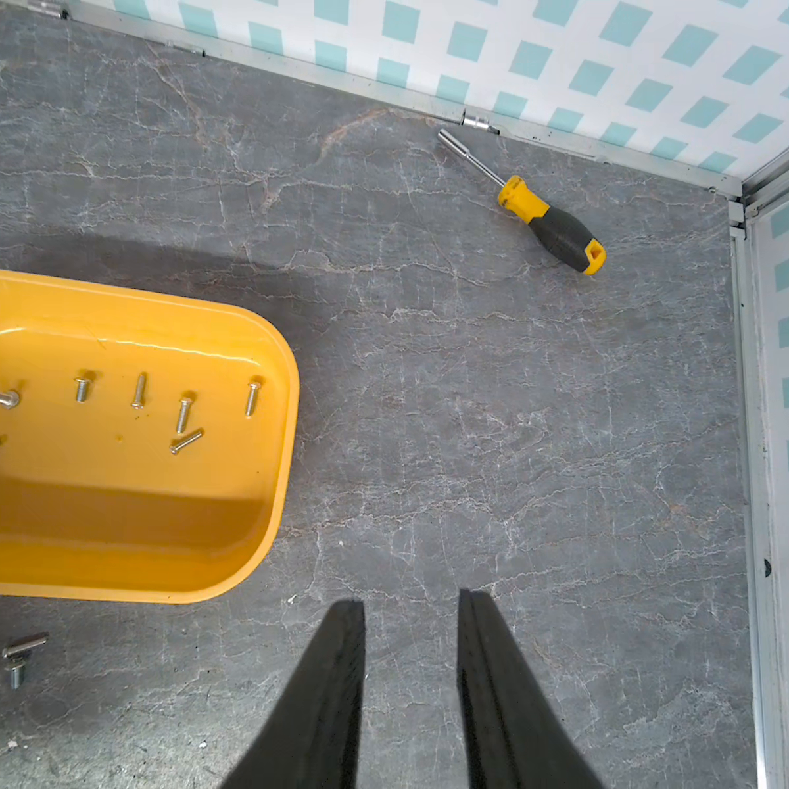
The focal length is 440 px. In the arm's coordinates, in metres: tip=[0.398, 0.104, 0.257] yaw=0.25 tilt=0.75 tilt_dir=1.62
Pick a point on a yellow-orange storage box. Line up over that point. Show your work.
Yellow-orange storage box: pixel (16, 577)
Going straight down, the gripper lands at: (351, 547)
Error right in the picture ≈ -0.185 m
Error up in the picture ≈ -0.012 m
Picture right, in the arm's axes = (cos(yaw), sin(yaw)) = (cos(0.25), sin(0.25)) = (0.969, 0.247)
Picture up, in the arm's axes = (-sin(yaw), cos(yaw)) = (-0.247, 0.969)
Move = error right × picture right + error up × picture up = -0.185 × (0.969, 0.247) + (-0.012) × (-0.247, 0.969) = (-0.176, -0.057) m
Goal = tip + move = (0.398, 0.104) + (-0.176, -0.057) = (0.222, 0.047) m
Length of the move = √((-0.176)² + (-0.057)²) = 0.185 m
Lined up already (within 0.02 m)? 0.185 ≥ 0.02, so no
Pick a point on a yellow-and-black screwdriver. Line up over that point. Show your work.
Yellow-and-black screwdriver: pixel (549, 223)
Going straight down, the gripper lands at: (351, 547)
Error right in the picture ≈ 0.161 m
Error up in the picture ≈ 0.258 m
Picture right, in the arm's axes = (cos(yaw), sin(yaw)) = (cos(0.25), sin(0.25)) = (0.969, 0.247)
Picture up, in the arm's axes = (-sin(yaw), cos(yaw)) = (-0.247, 0.969)
Move = error right × picture right + error up × picture up = 0.161 × (0.969, 0.247) + 0.258 × (-0.247, 0.969) = (0.092, 0.290) m
Goal = tip + move = (0.398, 0.104) + (0.092, 0.290) = (0.490, 0.394) m
Length of the move = √(0.092² + 0.290²) = 0.304 m
Lined up already (within 0.02 m)? 0.304 ≥ 0.02, so no
